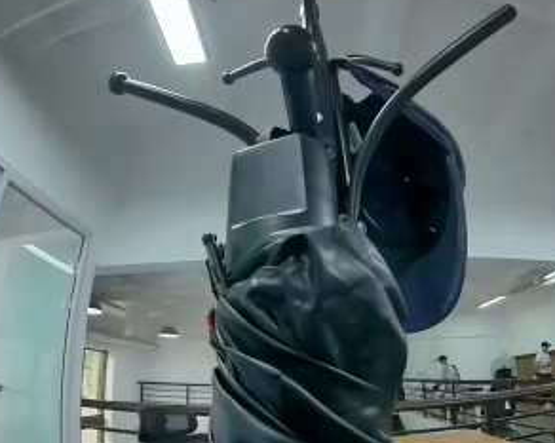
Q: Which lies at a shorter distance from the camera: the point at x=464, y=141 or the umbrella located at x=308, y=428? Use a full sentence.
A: Of the point at x=464, y=141 and the umbrella located at x=308, y=428, the shallower in depth is the umbrella located at x=308, y=428.
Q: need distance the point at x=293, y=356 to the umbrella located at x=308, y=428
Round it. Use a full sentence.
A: The distance from the point at x=293, y=356 to the umbrella located at x=308, y=428 is 0.02 metres.
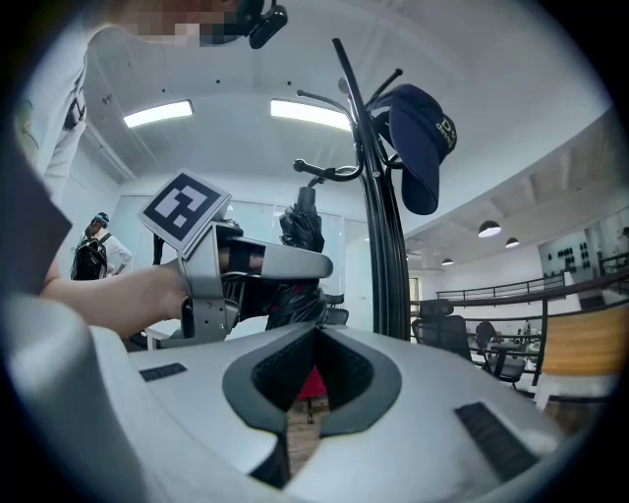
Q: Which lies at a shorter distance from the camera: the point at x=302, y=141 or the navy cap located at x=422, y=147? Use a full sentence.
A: Of the point at x=302, y=141 and the navy cap located at x=422, y=147, the shallower in depth is the navy cap located at x=422, y=147.
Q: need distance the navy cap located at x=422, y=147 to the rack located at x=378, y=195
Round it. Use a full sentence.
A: The distance from the navy cap located at x=422, y=147 to the rack located at x=378, y=195 is 0.09 metres.
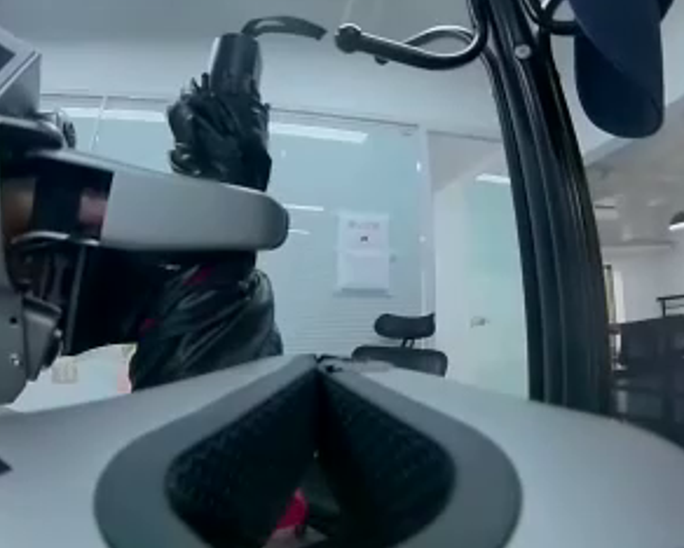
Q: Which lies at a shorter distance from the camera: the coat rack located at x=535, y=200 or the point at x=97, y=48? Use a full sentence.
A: Of the coat rack located at x=535, y=200 and the point at x=97, y=48, the shallower in depth is the coat rack located at x=535, y=200.
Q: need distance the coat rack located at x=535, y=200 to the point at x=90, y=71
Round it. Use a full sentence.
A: The distance from the coat rack located at x=535, y=200 to the point at x=90, y=71 is 2.86 metres.
